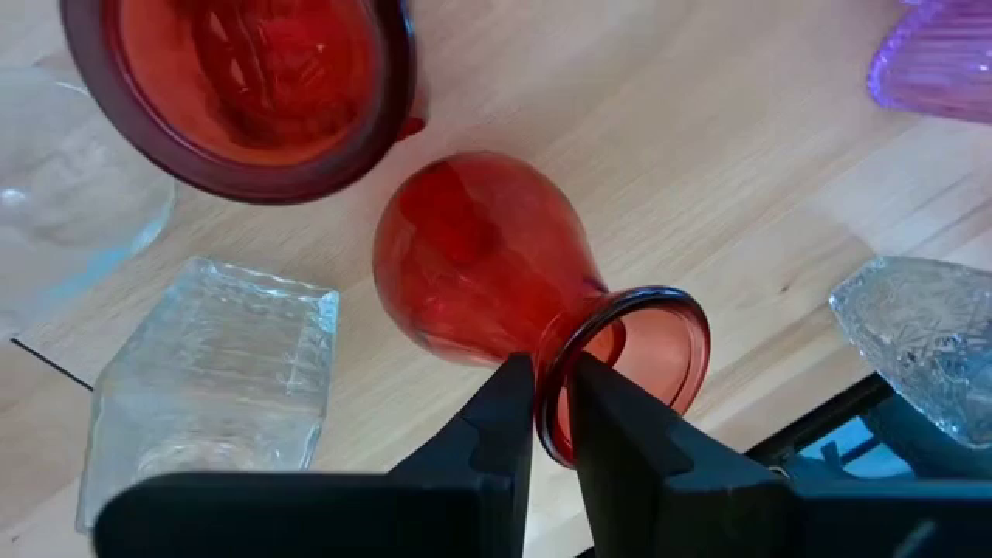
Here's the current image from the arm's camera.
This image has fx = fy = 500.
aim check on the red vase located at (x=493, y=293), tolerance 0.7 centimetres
No

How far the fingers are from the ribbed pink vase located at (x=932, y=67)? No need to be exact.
0.19 metres

